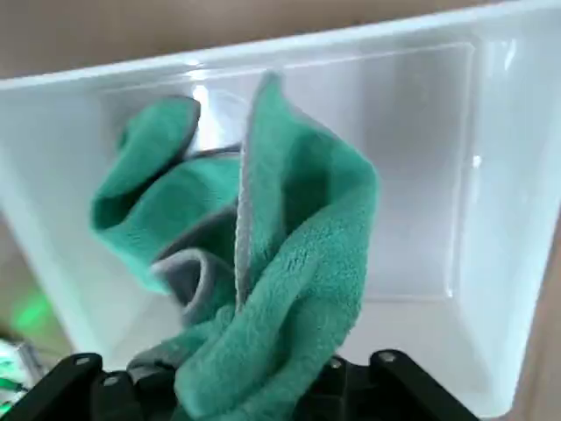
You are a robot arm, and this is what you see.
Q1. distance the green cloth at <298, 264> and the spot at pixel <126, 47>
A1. roughly 235 millimeters

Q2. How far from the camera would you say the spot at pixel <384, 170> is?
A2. roughly 260 millimeters

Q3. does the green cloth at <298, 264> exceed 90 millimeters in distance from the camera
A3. yes

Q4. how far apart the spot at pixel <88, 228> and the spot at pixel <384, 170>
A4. roughly 227 millimeters

